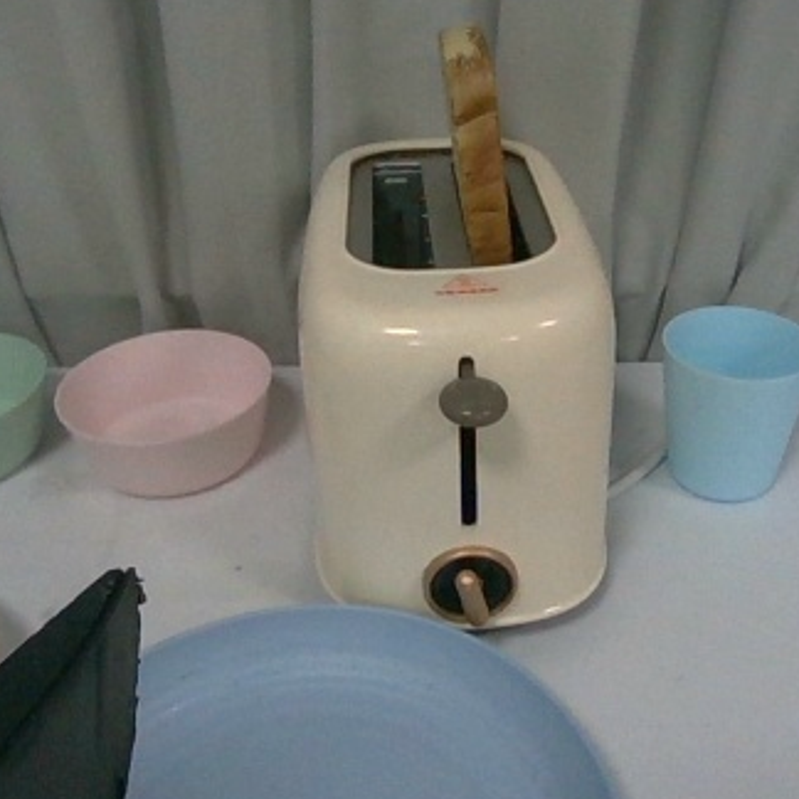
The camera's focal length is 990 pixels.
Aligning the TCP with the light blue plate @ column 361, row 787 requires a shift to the left.
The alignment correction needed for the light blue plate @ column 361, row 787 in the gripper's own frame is 3.2 cm left and 25.5 cm down.
